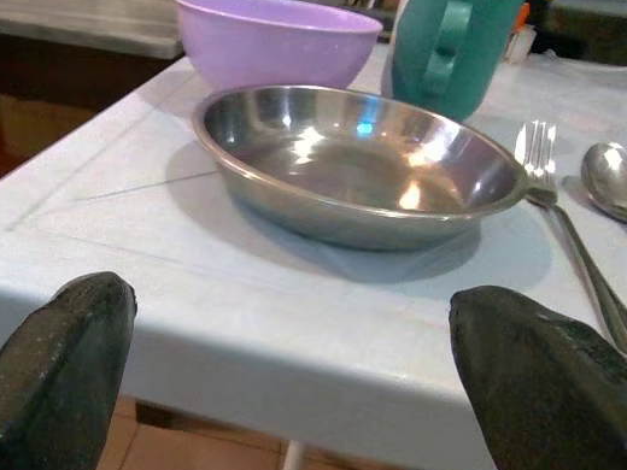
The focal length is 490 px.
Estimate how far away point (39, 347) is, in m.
0.069
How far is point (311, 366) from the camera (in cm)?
16.0
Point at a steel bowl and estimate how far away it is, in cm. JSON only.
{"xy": [362, 166], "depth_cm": 28.4}
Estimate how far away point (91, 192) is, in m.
0.232
